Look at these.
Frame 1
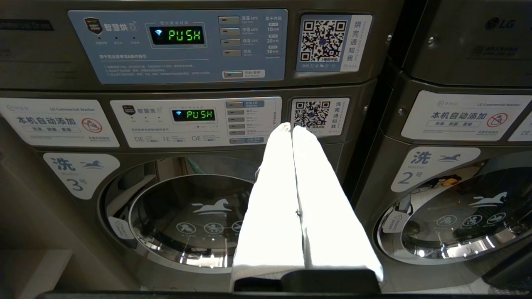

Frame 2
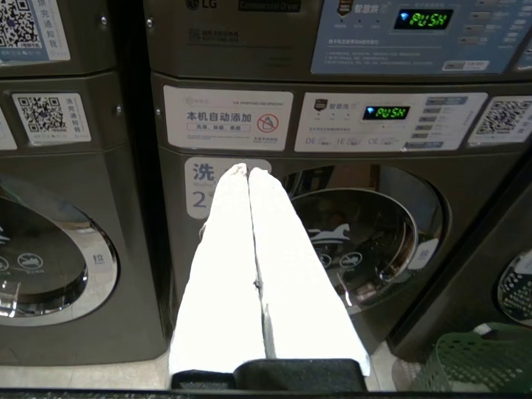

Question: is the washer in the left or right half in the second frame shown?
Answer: left

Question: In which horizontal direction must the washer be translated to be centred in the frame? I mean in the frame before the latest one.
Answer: left

